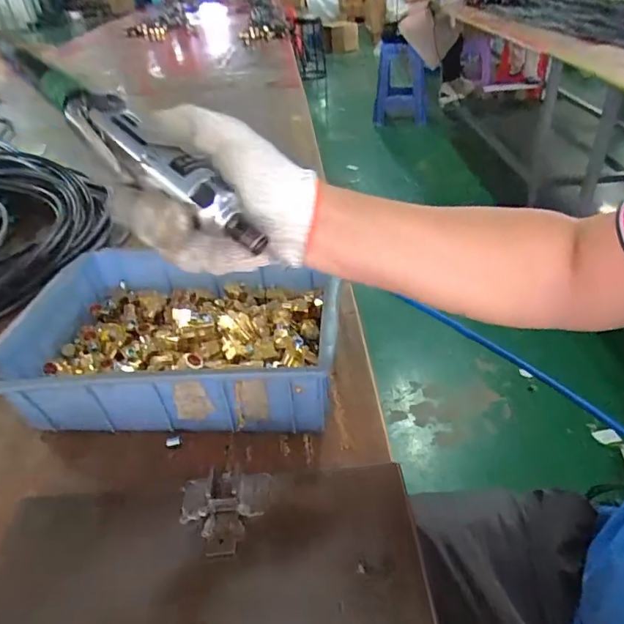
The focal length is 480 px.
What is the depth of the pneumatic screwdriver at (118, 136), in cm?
35.1
